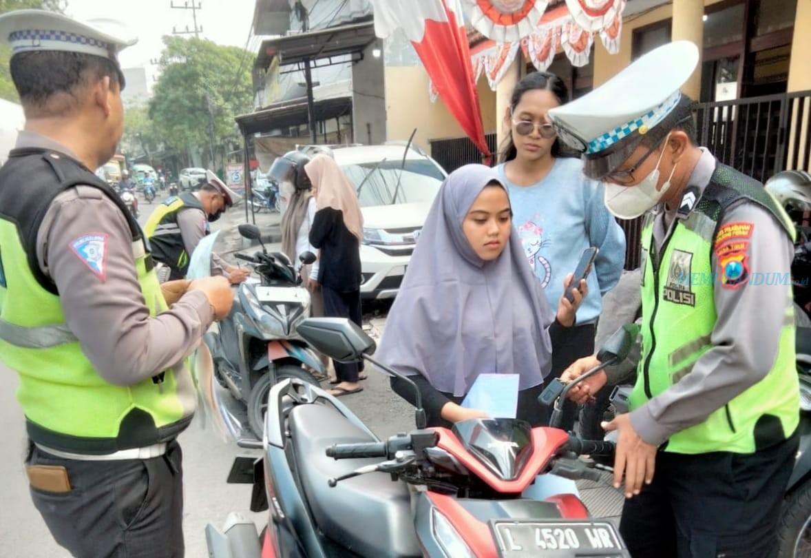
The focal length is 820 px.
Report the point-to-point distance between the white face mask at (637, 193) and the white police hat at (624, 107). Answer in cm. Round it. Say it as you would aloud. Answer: Twenty centimetres
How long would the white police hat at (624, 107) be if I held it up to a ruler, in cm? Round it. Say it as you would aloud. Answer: Twenty-seven centimetres
